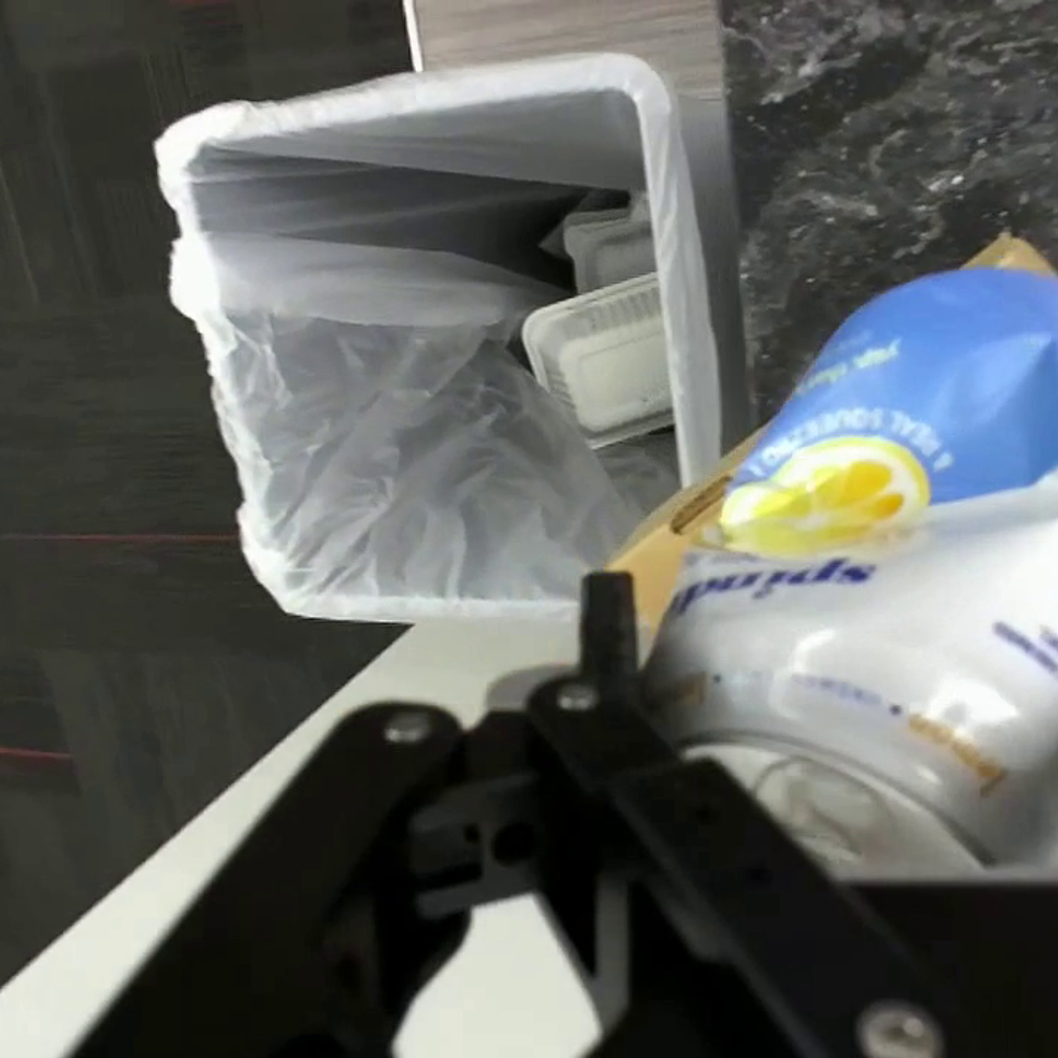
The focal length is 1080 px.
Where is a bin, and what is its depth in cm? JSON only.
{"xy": [369, 196], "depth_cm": 89.3}
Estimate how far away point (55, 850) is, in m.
2.327
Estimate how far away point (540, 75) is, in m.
0.656
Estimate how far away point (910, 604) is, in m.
0.137
